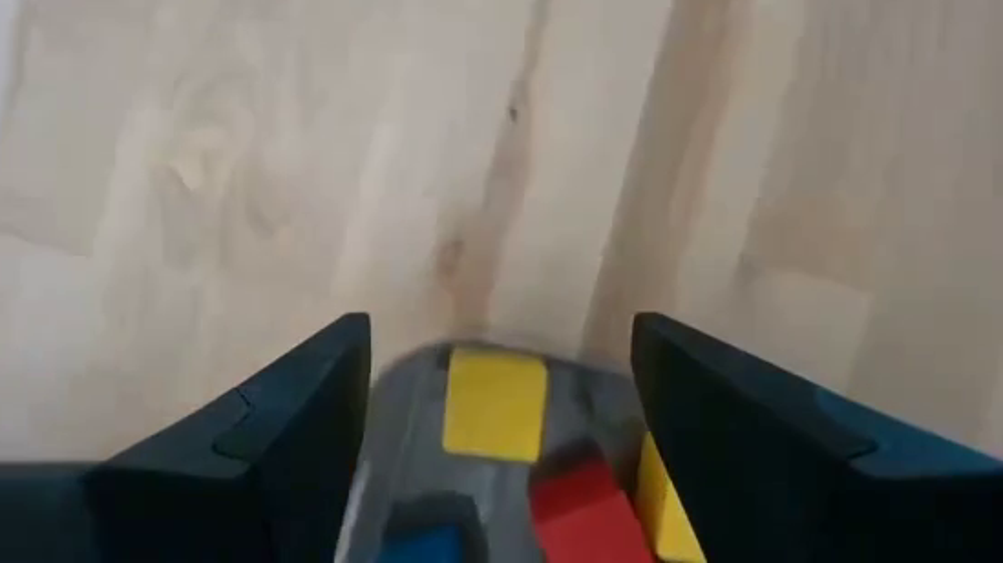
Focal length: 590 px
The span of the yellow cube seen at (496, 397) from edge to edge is 3.0 cm.
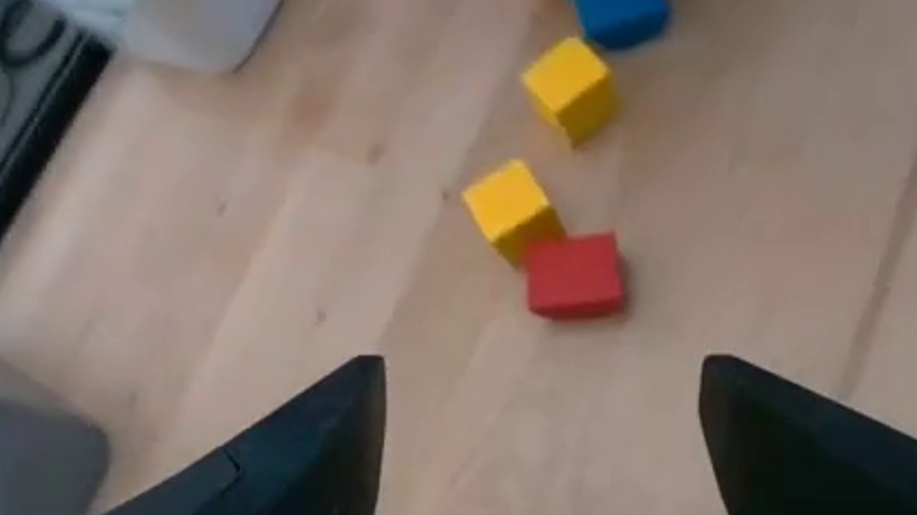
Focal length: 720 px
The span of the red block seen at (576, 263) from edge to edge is 3.9 cm.
